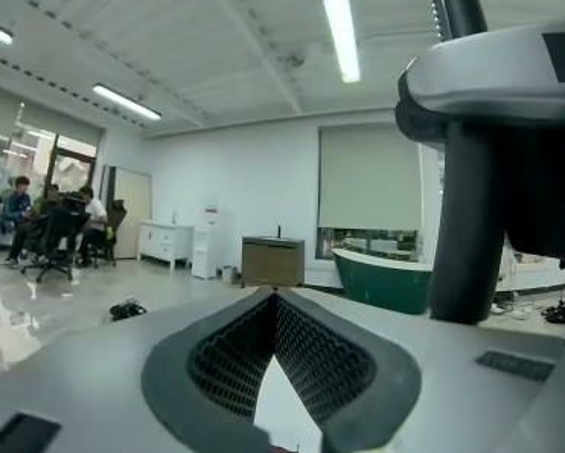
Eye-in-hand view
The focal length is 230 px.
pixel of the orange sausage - No orange sausage visible.
